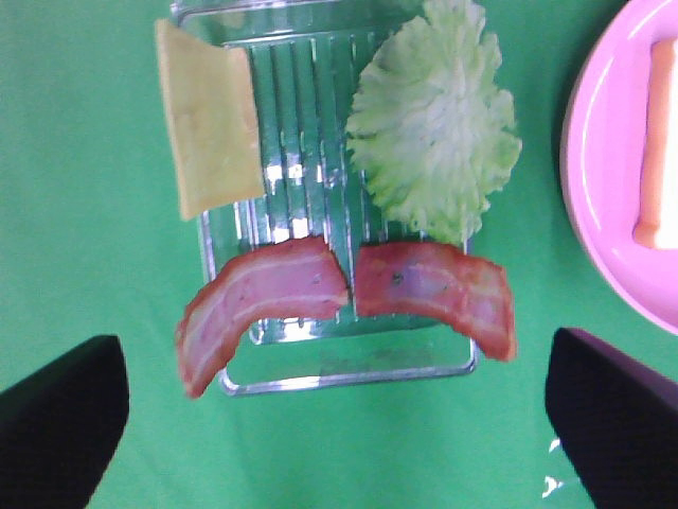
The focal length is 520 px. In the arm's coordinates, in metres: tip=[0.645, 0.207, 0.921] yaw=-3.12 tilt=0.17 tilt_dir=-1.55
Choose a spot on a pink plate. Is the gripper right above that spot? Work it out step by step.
Pink plate: pixel (604, 133)
Spot straight below the gripper: (331, 225)
Error right in the picture ≈ 0.149 m
Error up in the picture ≈ 0.055 m
Picture right, in the arm's axes = (cos(yaw), sin(yaw)) = (cos(-3.12), sin(-3.12)) = (-1.000, -0.022)
Picture up, in the arm's axes = (-sin(yaw), cos(yaw)) = (0.022, -1.000)
Move = error right * picture right + error up * picture up = 0.149 * (-1.000, -0.022) + 0.055 * (0.022, -1.000) = (-0.148, -0.058) m
New position = tip + move = (0.645, 0.207) + (-0.148, -0.058) = (0.497, 0.149) m
Length of the move = sqrt((-0.148)^2 + (-0.058)^2) = 0.159 m
Lined up (within 0.02 m)? 0.159 >= 0.02, so no
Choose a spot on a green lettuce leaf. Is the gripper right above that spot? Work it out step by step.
Green lettuce leaf: pixel (434, 143)
Spot straight below the gripper: (331, 225)
Error right in the picture ≈ 0.050 m
Error up in the picture ≈ 0.049 m
Picture right, in the arm's axes = (cos(yaw), sin(yaw)) = (cos(-3.12), sin(-3.12)) = (-1.000, -0.022)
Picture up, in the arm's axes = (-sin(yaw), cos(yaw)) = (0.022, -1.000)
Move = error right * picture right + error up * picture up = 0.050 * (-1.000, -0.022) + 0.049 * (0.022, -1.000) = (-0.049, -0.050) m
New position = tip + move = (0.645, 0.207) + (-0.049, -0.050) = (0.596, 0.157) m
Length of the move = sqrt((-0.049)^2 + (-0.050)^2) = 0.070 m
Lined up (within 0.02 m)? 0.070 >= 0.02, so no
